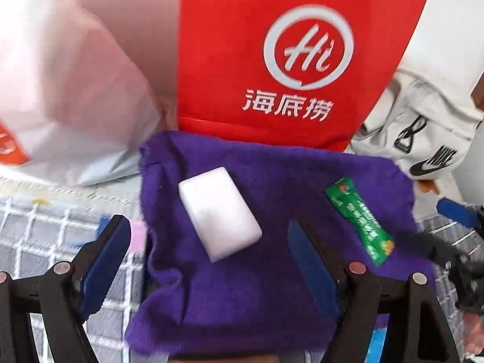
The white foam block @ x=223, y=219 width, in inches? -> The white foam block @ x=223, y=219 has a width of 2 inches.
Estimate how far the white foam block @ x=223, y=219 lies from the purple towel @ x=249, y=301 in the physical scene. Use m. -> Taking depth into account, the purple towel @ x=249, y=301 and the white foam block @ x=223, y=219 are 0.08 metres apart.
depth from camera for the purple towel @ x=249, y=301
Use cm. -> The distance from the camera to the purple towel @ x=249, y=301 is 19 centimetres.
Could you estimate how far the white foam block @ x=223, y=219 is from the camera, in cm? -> Measured from the camera, the white foam block @ x=223, y=219 is 21 centimetres away.
